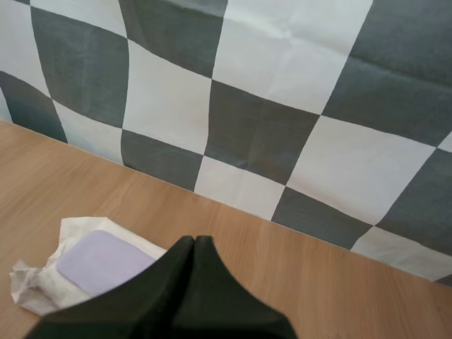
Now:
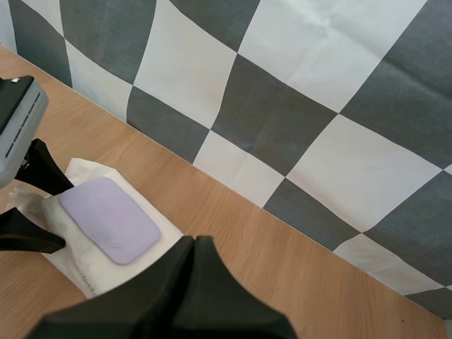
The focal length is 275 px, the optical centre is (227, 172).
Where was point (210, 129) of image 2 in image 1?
[203, 155]
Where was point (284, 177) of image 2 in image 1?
[285, 186]
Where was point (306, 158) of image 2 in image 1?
[301, 164]
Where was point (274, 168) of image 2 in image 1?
[273, 179]
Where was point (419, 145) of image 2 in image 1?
[406, 129]
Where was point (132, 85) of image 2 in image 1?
[121, 129]
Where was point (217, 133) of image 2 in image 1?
[211, 157]
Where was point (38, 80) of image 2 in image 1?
[34, 143]
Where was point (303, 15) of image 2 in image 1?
[264, 32]
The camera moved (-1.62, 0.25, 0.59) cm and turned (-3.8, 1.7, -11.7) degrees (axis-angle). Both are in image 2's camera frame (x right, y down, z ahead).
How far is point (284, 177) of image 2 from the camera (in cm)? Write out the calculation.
Match in image 1: (285, 186)
Lens distortion: small
With the camera's turn undone = (285, 186) rotated by (3.8, -1.7, 11.7) degrees = (274, 178)
Disparity in x = 274 - 284 = -10 px
Pixels from centre = 274 - 227 = 47 px
Depth = (focal length * move right - pixels from centre * move ahead) / disparity = (275 * (-1.62) - 47 * 0.59) / (-10) = (-445.5 - 27.73) / (-10) = -473.23 / (-10) = 47.3 cm
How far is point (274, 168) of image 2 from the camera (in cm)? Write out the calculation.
Match in image 1: (273, 179)
Lens distortion: small
With the camera's turn undone = (273, 179) rotated by (3.8, -1.7, 11.7) degrees = (264, 169)
Disparity in x = 264 - 274 = -10 px
Pixels from centre = 264 - 227 = 37 px
Depth = (focal length * move right - pixels from centre * move ahead) / disparity = (275 * (-1.62) - 37 * 0.59) / (-10) = (-445.5 - 21.83) / (-10) = -467.33 / (-10) = 46.7 cm
